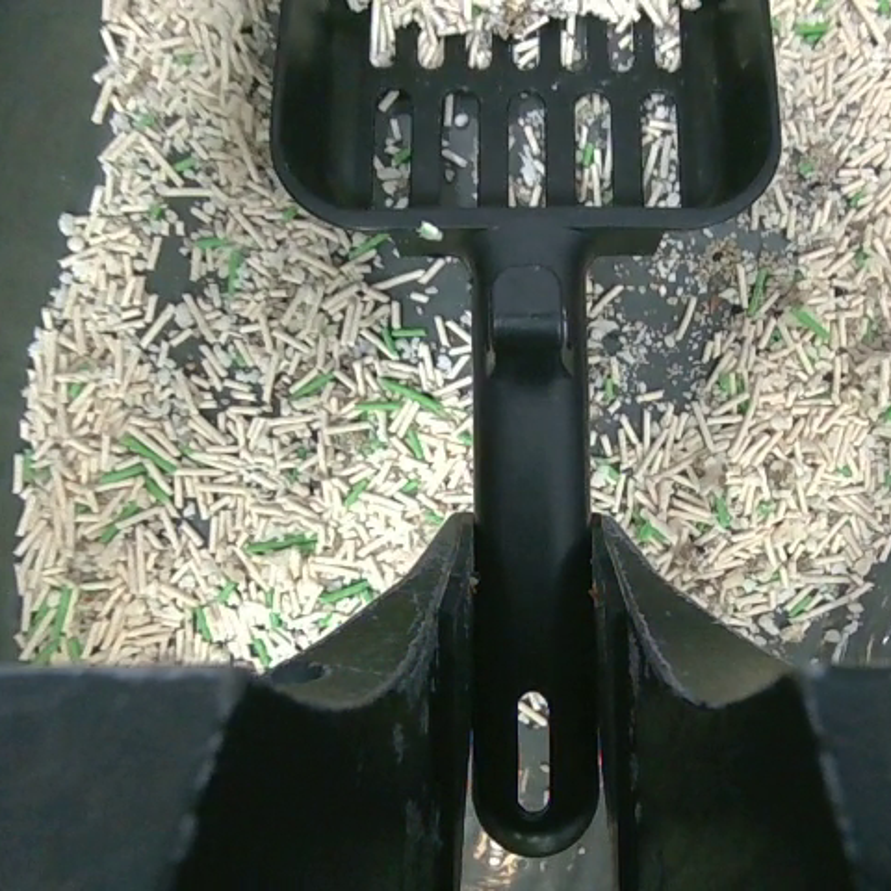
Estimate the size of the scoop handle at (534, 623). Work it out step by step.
Real span: about 11.3 cm
Edge pixels: (532, 225), (536, 854)
Span in pixels = sqrt((536 - 532)^2 + (854 - 225)^2) = 629 px
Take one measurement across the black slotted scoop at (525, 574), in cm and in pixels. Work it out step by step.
Real span: about 15.8 cm
Edge pixels: (525, 69), (525, 854)
Span in pixels = 854 - 69 = 785 px
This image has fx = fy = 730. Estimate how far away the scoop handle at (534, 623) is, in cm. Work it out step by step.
Depth = focal length * real span / span in pixels = 730 * 11.3 / 629 = 13.1 cm
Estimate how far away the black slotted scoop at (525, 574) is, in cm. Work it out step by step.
Depth = focal length * real span / span in pixels = 730 * 15.8 / 785 = 14.7 cm
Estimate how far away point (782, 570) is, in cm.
18.9
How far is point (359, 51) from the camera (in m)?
0.161
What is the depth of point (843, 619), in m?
0.192
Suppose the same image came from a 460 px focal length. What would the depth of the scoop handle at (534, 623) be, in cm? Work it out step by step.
Depth = focal length * real span / span in pixels = 460 * 11.3 / 629 = 8.3 cm
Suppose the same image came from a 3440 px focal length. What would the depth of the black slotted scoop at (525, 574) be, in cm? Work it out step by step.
Depth = focal length * real span / span in pixels = 3440 * 15.8 / 785 = 69.2 cm
